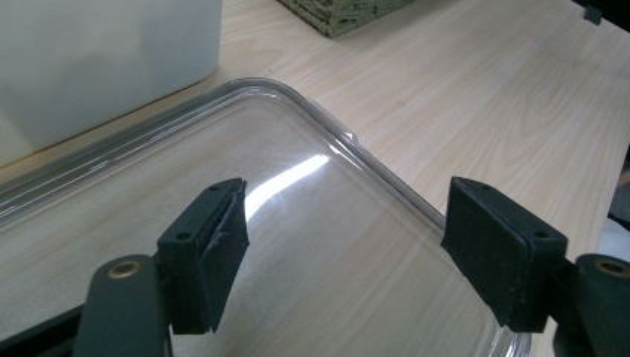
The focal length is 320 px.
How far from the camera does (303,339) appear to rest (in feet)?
0.427

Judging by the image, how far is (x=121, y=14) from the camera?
0.419ft

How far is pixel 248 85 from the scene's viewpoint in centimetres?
19.9

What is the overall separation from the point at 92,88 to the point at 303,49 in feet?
0.470

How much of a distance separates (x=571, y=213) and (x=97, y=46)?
0.277 metres

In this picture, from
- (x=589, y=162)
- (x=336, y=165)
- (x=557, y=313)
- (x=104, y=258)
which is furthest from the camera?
(x=589, y=162)

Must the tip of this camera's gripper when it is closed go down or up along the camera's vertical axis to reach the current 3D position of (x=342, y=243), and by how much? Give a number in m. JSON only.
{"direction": "down", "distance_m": 0.024}

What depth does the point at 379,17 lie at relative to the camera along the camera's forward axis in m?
0.286

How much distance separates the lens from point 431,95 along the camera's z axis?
242 millimetres

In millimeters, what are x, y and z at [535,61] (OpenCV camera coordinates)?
(214, -114, 311)

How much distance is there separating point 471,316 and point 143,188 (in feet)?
0.543

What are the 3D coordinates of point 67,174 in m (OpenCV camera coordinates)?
(-0.112, -0.002, 0.144)

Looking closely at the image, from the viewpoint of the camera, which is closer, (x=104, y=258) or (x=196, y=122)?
(x=104, y=258)

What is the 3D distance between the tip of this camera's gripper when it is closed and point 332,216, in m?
0.052

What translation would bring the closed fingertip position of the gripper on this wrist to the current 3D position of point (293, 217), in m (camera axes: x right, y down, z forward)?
(-0.021, 0.012, 0.046)

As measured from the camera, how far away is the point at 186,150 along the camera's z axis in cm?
16.6

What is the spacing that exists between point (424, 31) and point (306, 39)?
0.390 ft

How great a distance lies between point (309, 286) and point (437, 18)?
0.959 feet

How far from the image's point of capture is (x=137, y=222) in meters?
0.141

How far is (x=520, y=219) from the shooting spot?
74 millimetres

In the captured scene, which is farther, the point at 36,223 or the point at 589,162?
the point at 589,162

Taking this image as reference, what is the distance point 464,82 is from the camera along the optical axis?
263mm

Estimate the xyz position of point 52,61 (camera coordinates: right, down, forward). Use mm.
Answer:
(-100, -44, 122)

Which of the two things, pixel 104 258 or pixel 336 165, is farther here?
pixel 336 165

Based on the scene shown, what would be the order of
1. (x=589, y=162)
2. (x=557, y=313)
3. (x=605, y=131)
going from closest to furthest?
(x=557, y=313)
(x=589, y=162)
(x=605, y=131)

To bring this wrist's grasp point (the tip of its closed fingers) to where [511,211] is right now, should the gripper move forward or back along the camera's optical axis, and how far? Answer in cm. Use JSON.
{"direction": "back", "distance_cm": 3.6}

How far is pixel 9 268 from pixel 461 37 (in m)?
0.354
